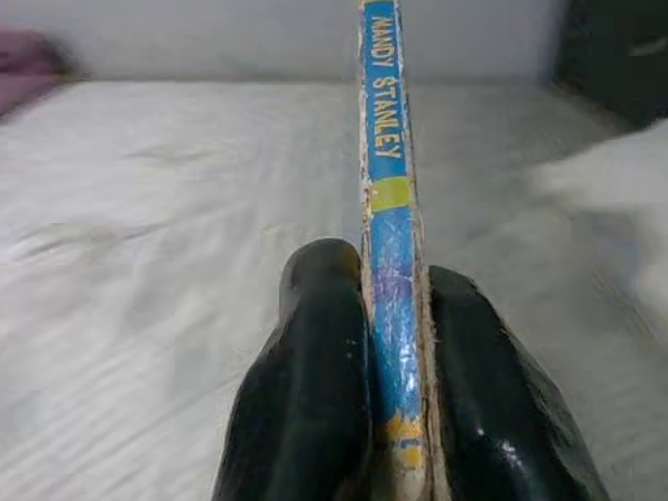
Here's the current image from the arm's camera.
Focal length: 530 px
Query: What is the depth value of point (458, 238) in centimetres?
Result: 68.4
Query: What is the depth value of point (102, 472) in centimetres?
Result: 38.2
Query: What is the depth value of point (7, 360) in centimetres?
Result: 48.1
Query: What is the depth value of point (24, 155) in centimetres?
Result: 91.4
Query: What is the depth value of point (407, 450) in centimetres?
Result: 6.3
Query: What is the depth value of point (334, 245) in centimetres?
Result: 9.2
